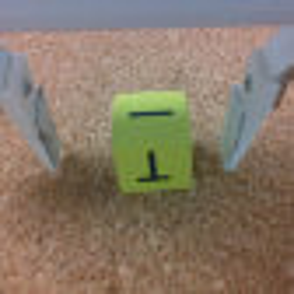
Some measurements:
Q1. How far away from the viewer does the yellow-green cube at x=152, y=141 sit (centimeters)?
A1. 15.5 cm

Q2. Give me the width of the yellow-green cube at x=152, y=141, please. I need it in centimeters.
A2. 3.2 cm

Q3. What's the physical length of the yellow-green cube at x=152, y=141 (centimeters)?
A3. 4.6 cm

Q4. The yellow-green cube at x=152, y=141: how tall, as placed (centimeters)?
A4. 3.5 cm

